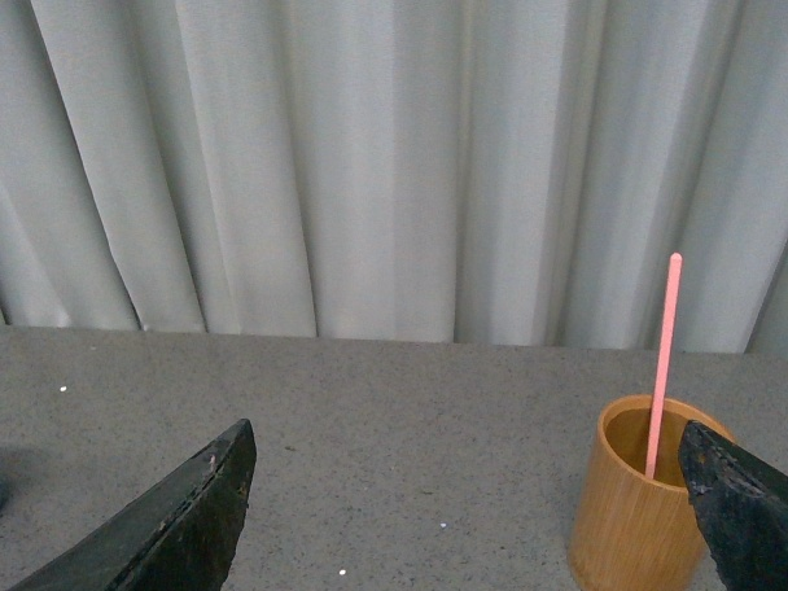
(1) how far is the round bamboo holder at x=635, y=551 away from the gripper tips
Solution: ~10.8 inches
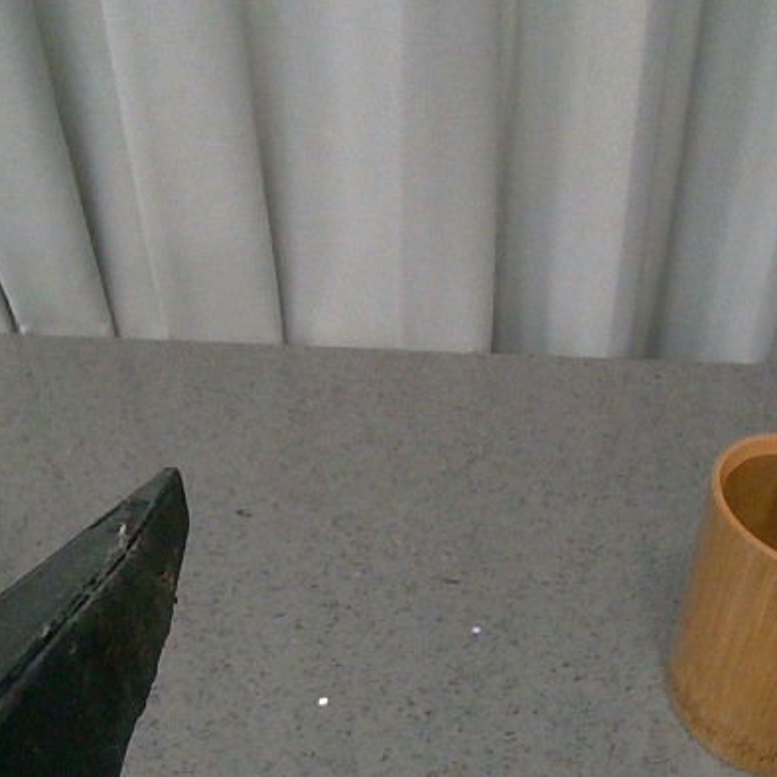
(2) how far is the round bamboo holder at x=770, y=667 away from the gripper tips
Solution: ~10.8 inches
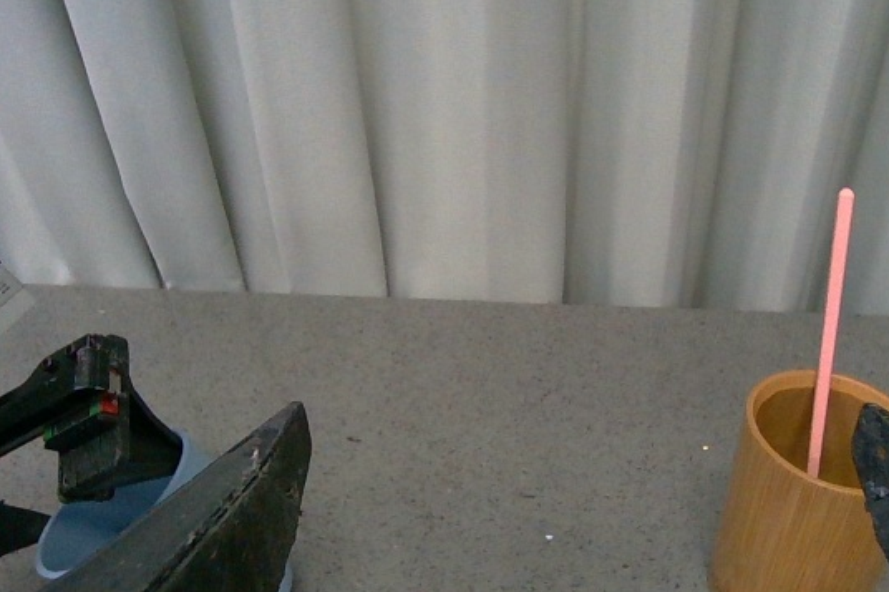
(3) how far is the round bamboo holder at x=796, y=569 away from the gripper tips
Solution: ~10.8 inches
